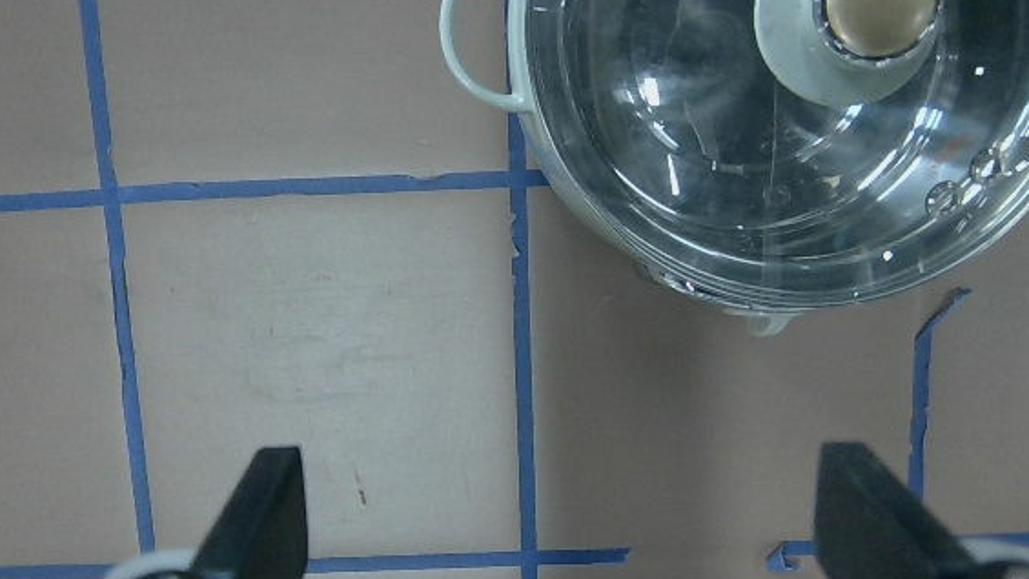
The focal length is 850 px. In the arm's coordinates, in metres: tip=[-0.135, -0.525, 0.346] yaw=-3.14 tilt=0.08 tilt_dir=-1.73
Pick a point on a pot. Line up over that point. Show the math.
Pot: at (784, 37)
Where the gripper would land: (523, 253)
Offset right in the picture ≈ 0.093 m
Offset up in the picture ≈ 0.099 m
Picture right, in the arm's axes = (cos(yaw), sin(yaw)) = (cos(-3.14), sin(-3.14)) = (-1.000, -0.002)
Picture up, in the arm's axes = (-sin(yaw), cos(yaw)) = (0.002, -1.000)
Move = offset right · picture right + offset up · picture up = 0.093 · (-1.000, -0.002) + 0.099 · (0.002, -1.000) = (-0.093, -0.099) m
Goal = tip + move = (-0.135, -0.525) + (-0.093, -0.099) = (-0.228, -0.624) m
Length of the move = √((-0.093)² + (-0.099)²) = 0.136 m
Lined up before moving (within 0.02 m)? 0.136 ≥ 0.02, so no
